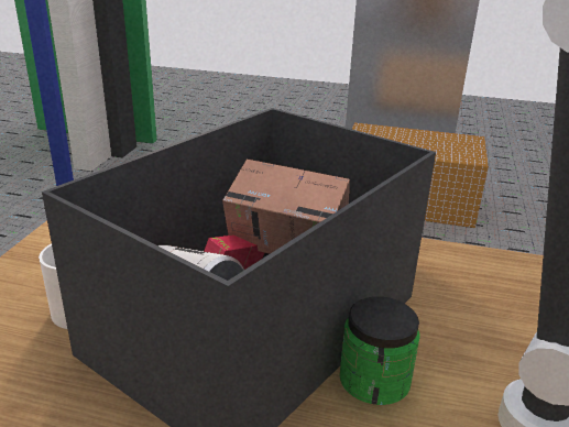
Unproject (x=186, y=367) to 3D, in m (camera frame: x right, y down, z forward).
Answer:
(-0.092, 0.144, 0.548)

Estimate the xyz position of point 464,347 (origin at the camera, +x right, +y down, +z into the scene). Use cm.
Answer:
(22.8, 16.9, 74.3)

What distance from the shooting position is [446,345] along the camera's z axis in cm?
74.6

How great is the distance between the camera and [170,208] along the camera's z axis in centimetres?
75.5

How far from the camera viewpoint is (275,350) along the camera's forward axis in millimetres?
561

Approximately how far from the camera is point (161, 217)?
0.747m

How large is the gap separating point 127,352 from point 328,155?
0.390m

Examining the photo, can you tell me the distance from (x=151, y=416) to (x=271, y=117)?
0.452 metres

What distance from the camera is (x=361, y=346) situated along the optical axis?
0.619 m

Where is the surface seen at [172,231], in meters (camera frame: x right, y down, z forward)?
(-0.148, 0.024, 0.771)

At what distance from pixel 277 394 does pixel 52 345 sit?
308mm

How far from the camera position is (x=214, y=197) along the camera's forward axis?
81.9 centimetres

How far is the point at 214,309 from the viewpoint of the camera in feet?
1.599

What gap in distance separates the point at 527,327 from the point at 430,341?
140 millimetres

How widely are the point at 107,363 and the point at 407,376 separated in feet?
1.095

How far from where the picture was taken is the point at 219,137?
789mm

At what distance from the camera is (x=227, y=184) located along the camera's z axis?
833 millimetres
